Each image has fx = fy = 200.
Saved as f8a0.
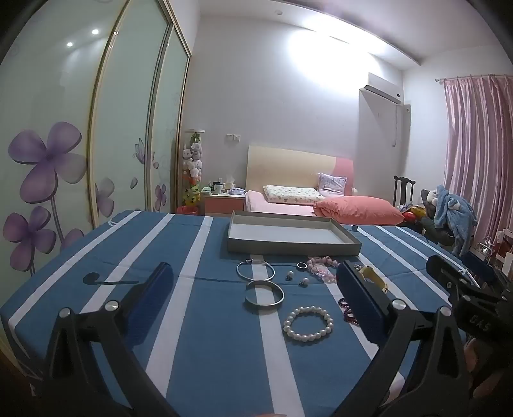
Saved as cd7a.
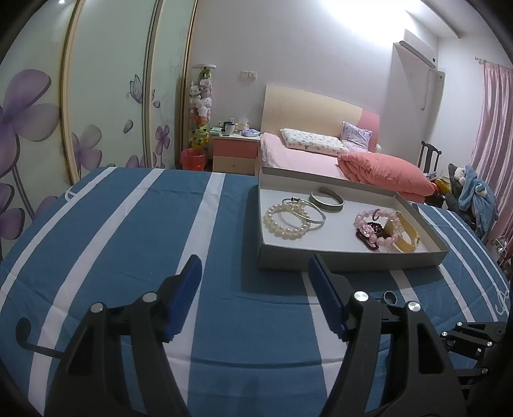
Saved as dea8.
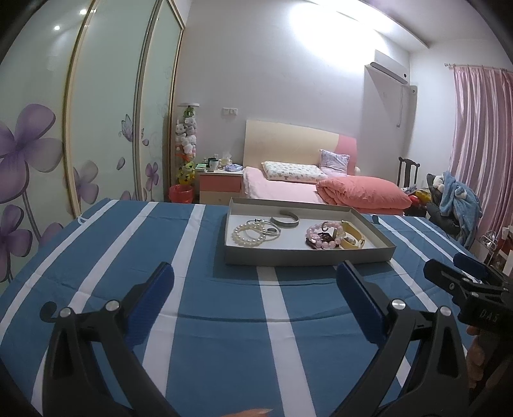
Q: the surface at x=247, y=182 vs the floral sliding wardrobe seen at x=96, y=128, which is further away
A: the surface at x=247, y=182
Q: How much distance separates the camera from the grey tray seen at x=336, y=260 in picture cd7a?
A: around 0.19 metres
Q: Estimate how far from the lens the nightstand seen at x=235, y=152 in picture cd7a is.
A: around 1.88 metres
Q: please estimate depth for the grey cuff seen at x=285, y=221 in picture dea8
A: around 0.45 metres
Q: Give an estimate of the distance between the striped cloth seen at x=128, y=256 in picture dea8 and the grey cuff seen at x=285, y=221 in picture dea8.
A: around 0.33 metres
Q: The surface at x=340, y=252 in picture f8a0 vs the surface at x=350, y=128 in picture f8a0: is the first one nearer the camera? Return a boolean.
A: true
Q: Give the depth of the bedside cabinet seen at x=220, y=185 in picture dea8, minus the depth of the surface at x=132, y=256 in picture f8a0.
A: 1.69 metres
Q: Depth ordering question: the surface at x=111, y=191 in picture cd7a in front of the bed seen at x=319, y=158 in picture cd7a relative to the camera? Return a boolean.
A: true
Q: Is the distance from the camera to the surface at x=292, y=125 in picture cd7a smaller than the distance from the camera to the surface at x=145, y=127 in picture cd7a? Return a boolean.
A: false
